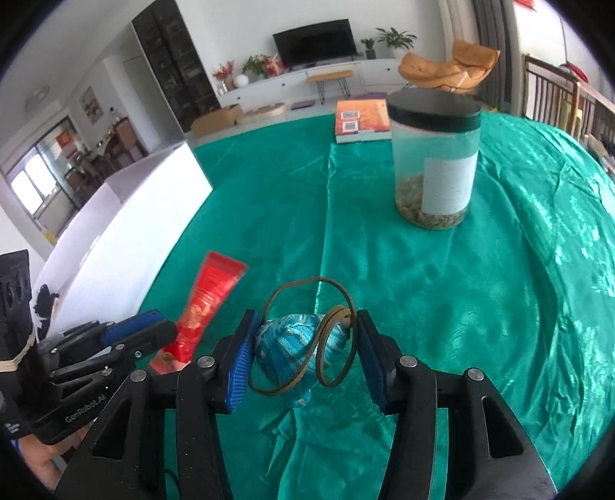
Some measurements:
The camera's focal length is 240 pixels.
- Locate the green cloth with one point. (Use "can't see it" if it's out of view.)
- (500, 289)
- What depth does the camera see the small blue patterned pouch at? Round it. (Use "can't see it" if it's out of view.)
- Depth: 0.09m.
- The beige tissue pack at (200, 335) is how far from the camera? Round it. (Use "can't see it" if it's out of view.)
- can't see it
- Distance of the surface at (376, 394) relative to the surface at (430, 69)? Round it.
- ~2.12m
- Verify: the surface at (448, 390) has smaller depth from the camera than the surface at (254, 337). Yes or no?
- Yes
